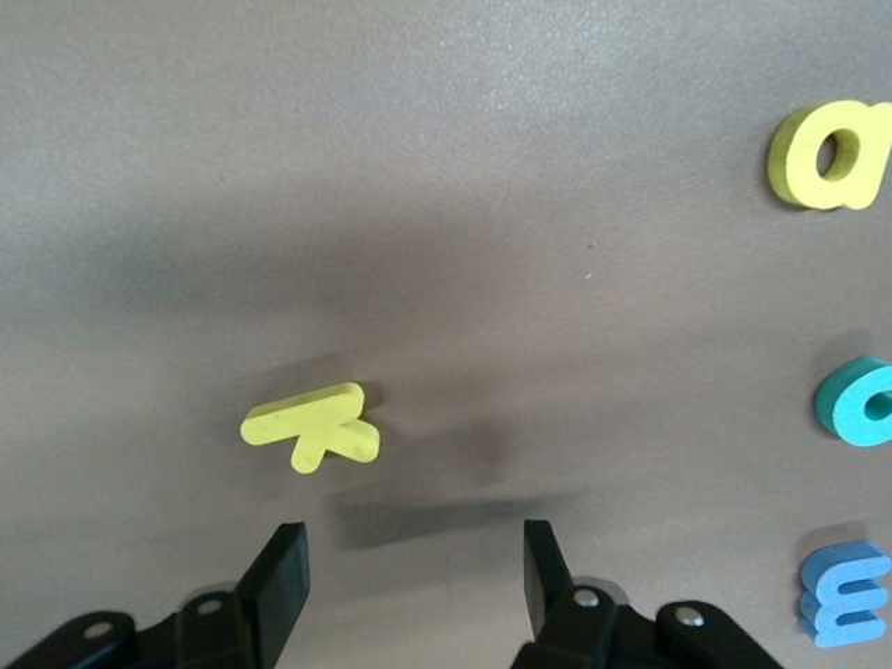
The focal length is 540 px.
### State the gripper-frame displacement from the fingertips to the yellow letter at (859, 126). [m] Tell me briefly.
You'd move 0.107 m to the right, 0.116 m up and 0.028 m back.

